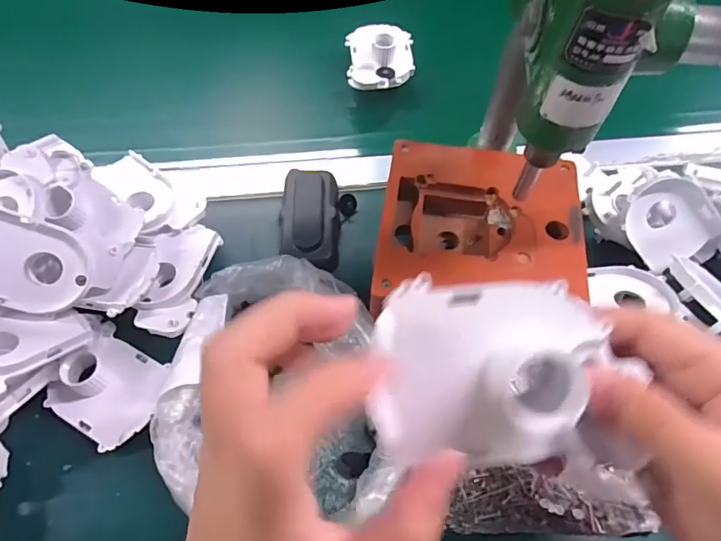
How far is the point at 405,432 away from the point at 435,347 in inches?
1.32

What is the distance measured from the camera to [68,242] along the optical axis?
0.355m

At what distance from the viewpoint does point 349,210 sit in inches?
17.96

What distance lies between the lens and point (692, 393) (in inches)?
6.91

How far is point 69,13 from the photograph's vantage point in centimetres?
160.2

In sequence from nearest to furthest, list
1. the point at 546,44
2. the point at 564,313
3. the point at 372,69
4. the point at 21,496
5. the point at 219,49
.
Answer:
the point at 564,313 < the point at 546,44 < the point at 21,496 < the point at 372,69 < the point at 219,49

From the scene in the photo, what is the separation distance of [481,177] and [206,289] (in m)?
0.235

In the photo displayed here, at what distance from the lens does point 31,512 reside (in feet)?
1.084

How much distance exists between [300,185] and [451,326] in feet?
0.947

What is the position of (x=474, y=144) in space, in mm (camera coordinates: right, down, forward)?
(103, -113, 446)

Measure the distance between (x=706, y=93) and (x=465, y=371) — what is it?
156.9cm

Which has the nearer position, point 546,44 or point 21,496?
point 546,44

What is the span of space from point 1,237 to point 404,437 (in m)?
0.321

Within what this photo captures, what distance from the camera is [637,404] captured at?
0.167 meters

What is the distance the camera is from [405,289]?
18.3cm

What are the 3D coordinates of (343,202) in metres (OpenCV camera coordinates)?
(-0.016, -0.063, 0.454)

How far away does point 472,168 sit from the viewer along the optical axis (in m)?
0.409

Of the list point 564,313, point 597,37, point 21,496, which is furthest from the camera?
point 21,496

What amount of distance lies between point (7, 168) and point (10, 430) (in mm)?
187

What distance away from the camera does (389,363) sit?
182 mm

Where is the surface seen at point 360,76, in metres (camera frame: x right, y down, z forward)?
(0.000, -0.200, 0.511)

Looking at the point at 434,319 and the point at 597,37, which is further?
the point at 597,37
